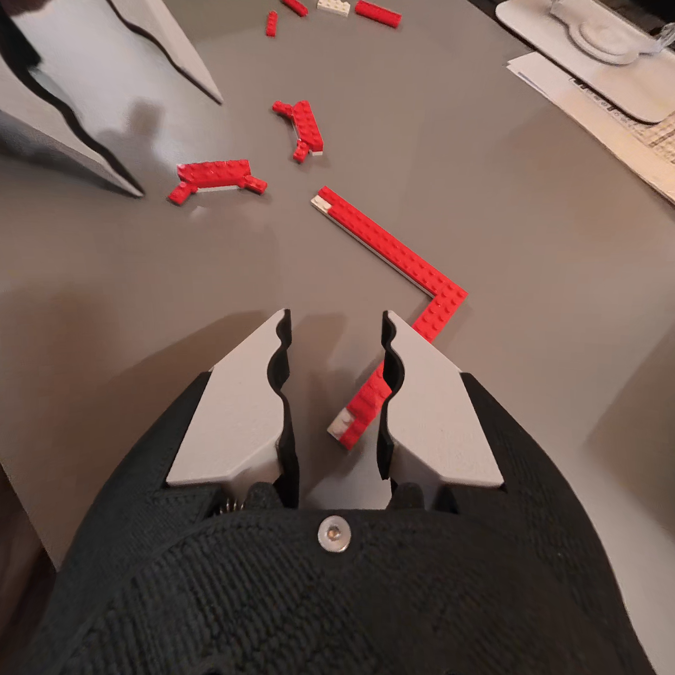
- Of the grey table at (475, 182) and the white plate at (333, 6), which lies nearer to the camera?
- the grey table
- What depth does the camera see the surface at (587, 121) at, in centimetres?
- ~28.5 centimeters
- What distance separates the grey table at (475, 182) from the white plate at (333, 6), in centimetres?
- ~24.8 centimeters
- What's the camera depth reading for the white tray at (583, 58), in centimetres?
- ~31.8 centimeters
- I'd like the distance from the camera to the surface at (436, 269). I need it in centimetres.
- ~19.6 centimeters
